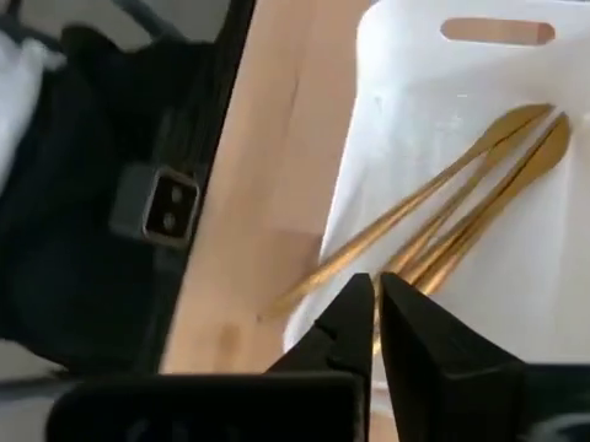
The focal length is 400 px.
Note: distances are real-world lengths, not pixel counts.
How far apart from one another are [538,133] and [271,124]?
6.99 inches

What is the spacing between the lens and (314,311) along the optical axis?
257 millimetres

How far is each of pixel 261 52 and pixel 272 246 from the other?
149 mm

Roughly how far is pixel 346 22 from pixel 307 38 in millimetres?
30

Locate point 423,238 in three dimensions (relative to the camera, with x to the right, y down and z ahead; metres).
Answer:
(0.080, 0.011, 0.240)

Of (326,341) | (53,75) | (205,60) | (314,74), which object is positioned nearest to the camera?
(326,341)

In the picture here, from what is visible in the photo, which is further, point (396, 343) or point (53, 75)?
point (53, 75)

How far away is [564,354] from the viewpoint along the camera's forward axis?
20.9 cm

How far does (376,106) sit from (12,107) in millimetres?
443

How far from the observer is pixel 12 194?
477mm

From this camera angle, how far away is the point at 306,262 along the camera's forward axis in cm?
26.4

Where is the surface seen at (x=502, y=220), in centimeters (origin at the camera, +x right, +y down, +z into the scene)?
(12.7, 0.0, 23.2)

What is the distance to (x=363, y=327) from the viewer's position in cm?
7.1

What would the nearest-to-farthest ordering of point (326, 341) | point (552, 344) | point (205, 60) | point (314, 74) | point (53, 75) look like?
point (326, 341), point (552, 344), point (314, 74), point (205, 60), point (53, 75)

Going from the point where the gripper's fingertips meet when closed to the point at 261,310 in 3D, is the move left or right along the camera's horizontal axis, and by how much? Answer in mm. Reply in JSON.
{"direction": "left", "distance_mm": 44}

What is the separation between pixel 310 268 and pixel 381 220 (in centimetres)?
5.6

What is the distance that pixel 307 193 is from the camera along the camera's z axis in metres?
0.273

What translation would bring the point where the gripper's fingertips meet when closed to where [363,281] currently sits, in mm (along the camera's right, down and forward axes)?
(-5, -4, -11)

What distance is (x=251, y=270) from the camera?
0.900 ft

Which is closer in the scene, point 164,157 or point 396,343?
point 396,343

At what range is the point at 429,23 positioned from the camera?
0.197m

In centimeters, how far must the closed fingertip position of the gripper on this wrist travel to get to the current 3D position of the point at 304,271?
15.7

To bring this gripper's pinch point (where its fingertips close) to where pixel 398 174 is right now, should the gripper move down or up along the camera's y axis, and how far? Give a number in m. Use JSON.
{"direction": "up", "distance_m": 0.049}

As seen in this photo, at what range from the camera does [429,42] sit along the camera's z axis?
0.206 m

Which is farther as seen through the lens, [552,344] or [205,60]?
[205,60]

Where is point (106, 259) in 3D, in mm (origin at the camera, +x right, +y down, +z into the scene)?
(-204, 42, 458)

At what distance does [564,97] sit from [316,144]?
156 millimetres
